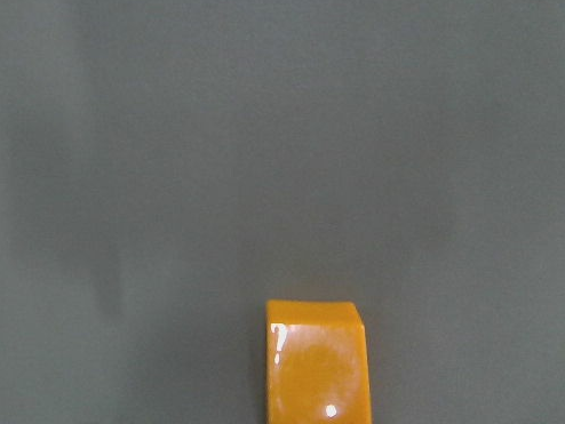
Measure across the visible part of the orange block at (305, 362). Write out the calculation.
True span ~ 3.1 cm
Edge pixels: (267, 362), (366, 362)
Span in the image = 366 - 267 = 99 px
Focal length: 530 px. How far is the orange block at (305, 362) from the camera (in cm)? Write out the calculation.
Distance = focal length * true span / span in the image = 530 * 3.1 / 99 = 16.6 cm
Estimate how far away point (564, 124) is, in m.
0.179
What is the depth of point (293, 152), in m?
0.185
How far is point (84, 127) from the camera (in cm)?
18.9
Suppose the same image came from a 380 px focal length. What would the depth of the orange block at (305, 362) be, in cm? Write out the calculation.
Distance = focal length * true span / span in the image = 380 * 3.1 / 99 = 11.9 cm
